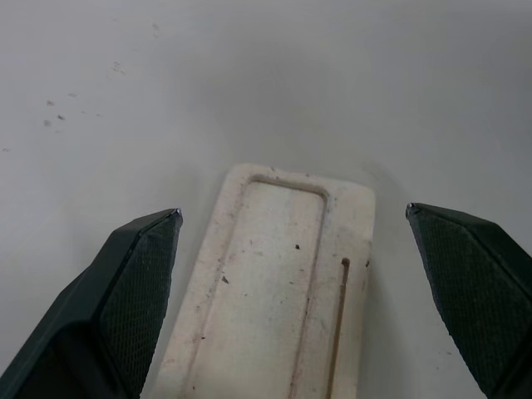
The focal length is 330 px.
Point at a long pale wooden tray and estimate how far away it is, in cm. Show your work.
Pixel: (268, 327)
Edges: (190, 280), (364, 297)
Size in pixels = √((364 - 190)² + (297 - 280)²) = 175 px
Actual size ≈ 6.7 cm
Distance from the camera = focal length × actual size / size in pixels = 330 × 6.7 / 175 = 12.6 cm
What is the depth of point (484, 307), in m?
0.07
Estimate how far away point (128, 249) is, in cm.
6.9
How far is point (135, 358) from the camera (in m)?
0.07
